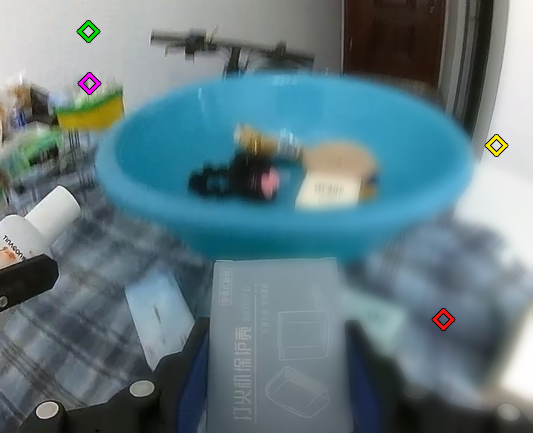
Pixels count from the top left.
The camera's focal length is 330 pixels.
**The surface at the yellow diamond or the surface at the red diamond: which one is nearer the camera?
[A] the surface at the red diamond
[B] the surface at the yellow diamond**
[A]

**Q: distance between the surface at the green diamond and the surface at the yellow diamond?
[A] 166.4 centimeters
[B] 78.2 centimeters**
[A]

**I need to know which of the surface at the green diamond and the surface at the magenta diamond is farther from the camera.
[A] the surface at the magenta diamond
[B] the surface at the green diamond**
[B]

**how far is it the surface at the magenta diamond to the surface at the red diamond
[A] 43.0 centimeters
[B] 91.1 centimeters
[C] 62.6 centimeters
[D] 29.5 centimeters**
[C]

